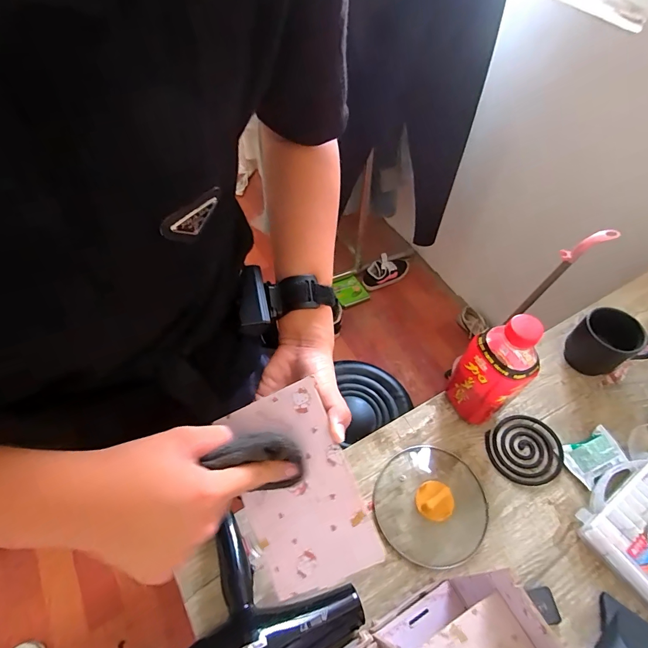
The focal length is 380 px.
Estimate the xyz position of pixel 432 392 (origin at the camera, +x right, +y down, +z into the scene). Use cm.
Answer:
(41.1, 26.3, 139.4)

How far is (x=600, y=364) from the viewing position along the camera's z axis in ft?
2.00

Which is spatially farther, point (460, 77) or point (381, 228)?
point (381, 228)

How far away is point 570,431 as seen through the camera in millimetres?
580

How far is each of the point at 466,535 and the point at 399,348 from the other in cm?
108.8

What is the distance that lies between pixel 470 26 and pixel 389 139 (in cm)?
36.1

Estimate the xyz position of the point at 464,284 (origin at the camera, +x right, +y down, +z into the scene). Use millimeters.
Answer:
(602, -166, 1593)

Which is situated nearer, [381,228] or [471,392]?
[471,392]

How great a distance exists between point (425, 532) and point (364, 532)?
0.872 feet

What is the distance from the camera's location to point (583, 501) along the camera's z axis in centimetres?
51.3

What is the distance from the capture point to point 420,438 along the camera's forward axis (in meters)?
0.57

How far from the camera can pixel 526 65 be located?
108.9cm

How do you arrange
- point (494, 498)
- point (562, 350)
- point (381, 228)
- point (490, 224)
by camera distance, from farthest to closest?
point (381, 228) > point (490, 224) > point (562, 350) > point (494, 498)

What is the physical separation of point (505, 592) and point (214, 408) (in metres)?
0.33

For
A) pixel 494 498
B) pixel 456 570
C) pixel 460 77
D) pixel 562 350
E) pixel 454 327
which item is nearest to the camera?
pixel 456 570

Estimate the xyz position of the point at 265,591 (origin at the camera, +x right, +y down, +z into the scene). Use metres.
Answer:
(-0.073, 0.336, 0.457)

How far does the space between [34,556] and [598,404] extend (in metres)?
1.51

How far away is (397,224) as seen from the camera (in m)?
1.90

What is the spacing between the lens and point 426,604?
1.292 feet

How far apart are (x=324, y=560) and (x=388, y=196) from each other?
151.5 cm

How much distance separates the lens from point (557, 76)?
3.390ft

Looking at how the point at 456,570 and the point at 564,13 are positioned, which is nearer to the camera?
the point at 456,570

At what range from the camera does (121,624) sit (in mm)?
1016
